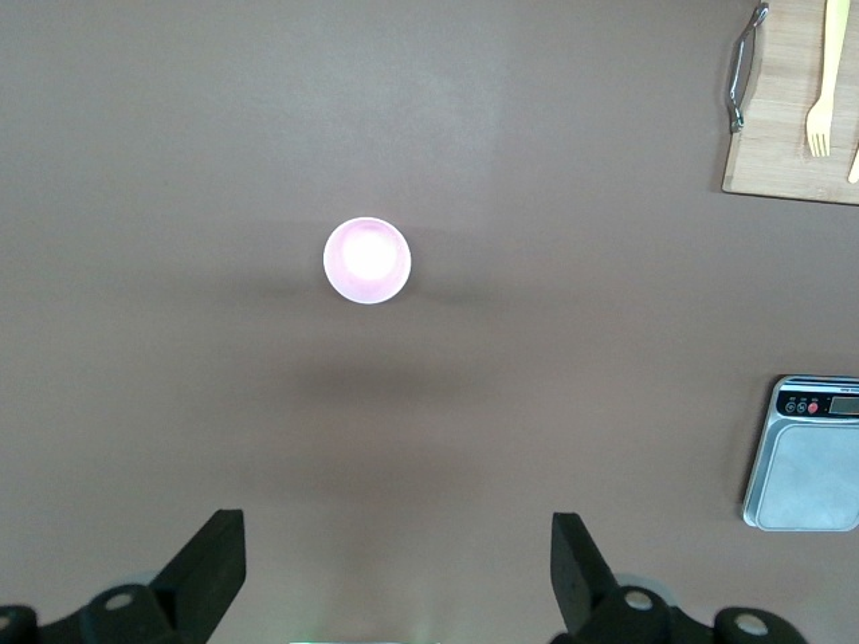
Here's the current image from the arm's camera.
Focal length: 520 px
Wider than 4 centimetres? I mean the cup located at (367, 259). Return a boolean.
true
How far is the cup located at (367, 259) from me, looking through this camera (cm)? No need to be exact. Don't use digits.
forty-eight centimetres
